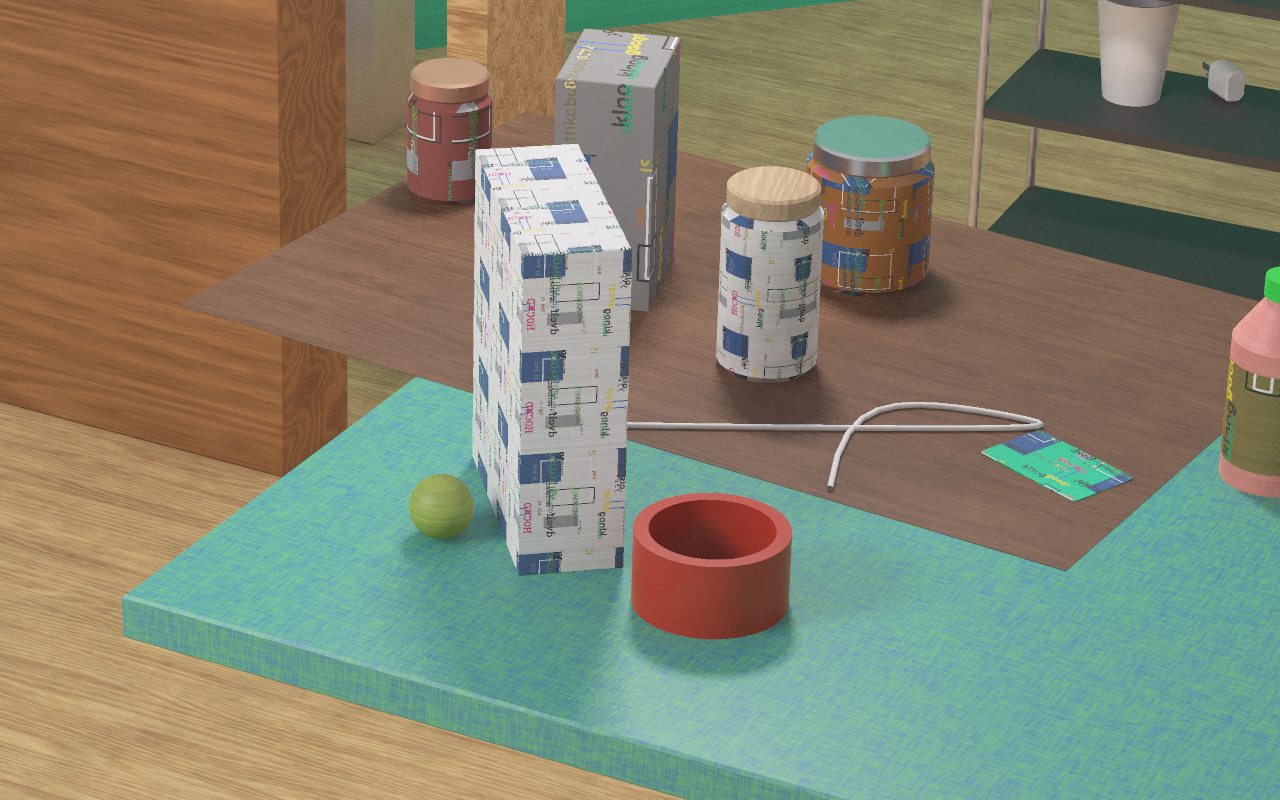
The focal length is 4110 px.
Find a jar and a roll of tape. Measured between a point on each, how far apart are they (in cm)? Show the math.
Jar: pixel (873, 203), depth ≈ 280.6 cm
Roll of tape: pixel (711, 565), depth ≈ 238.3 cm
Gap across the image ≈ 25.9 cm
Depth gap = 280.6 − 238.3 = 42.3 cm
Straight-line distance = √(gap across the image² + depth gap²) = √(25.9² + 42.3²) = 49.6 cm
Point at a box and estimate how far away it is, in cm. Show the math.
Location: (551, 358)
Edges: (549, 572), (554, 145)
Size in the image = √((554 − 549)² + (572 − 145)²) = 427 px
Physical size ≈ 26.3 cm
Depth = focal length × physical size ÷ size in the image = 4110 × 26.3 ÷ 427 = 253.1 cm
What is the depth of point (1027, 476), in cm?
260.1
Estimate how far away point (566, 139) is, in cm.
276.6
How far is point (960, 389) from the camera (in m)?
2.714
